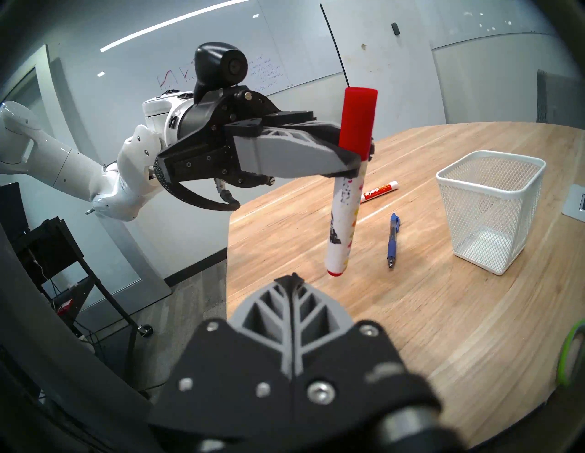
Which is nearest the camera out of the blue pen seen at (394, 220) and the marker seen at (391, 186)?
blue pen
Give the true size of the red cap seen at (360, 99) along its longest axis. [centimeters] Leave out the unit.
3.1
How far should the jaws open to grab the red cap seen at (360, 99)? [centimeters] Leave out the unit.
1.6
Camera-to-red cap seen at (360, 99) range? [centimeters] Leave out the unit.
10.4
